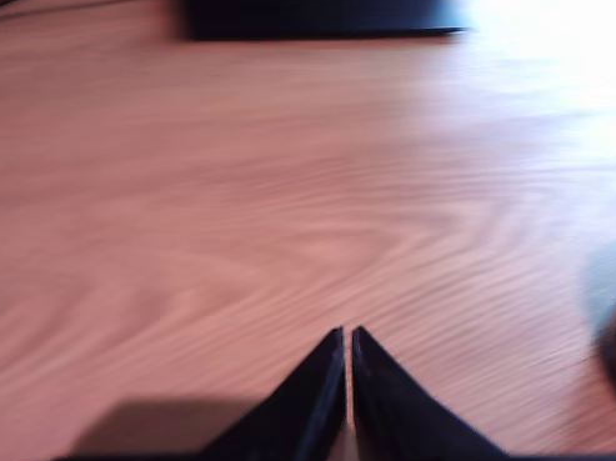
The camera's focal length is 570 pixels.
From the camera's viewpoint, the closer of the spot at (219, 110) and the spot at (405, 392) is the spot at (405, 392).
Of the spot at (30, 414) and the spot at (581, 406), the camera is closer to the spot at (30, 414).
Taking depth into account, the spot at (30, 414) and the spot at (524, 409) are 17 centimetres apart.
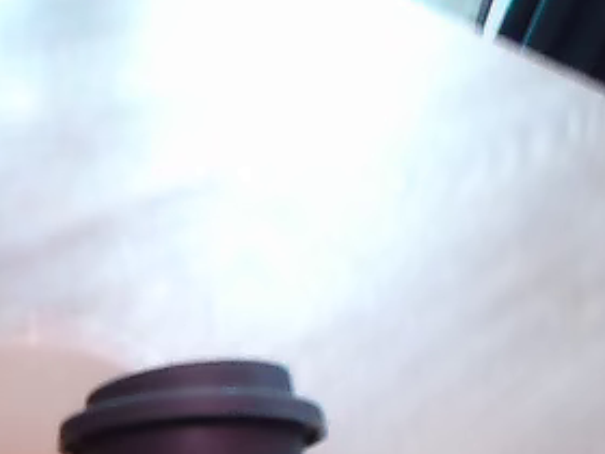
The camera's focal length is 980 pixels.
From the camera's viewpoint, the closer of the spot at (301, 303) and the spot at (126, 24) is the spot at (301, 303).
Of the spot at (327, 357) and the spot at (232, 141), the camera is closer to the spot at (327, 357).
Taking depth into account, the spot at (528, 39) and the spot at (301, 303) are 100 centimetres apart.
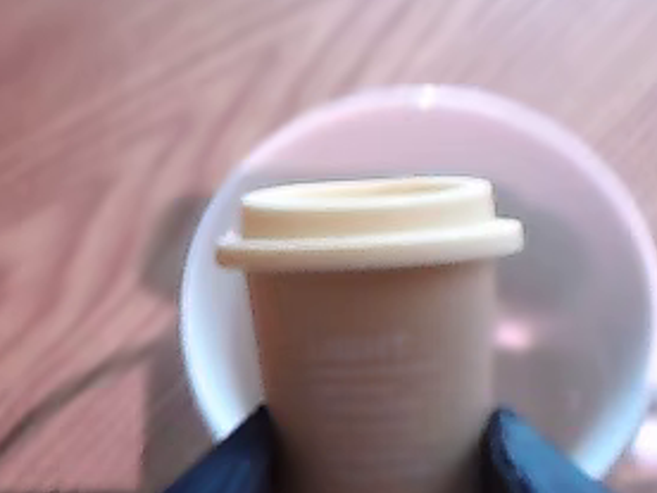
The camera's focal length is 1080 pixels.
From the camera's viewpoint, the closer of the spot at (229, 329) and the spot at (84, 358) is the spot at (229, 329).
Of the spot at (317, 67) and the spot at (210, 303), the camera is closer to the spot at (210, 303).
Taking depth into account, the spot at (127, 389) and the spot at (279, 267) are 16 centimetres apart.
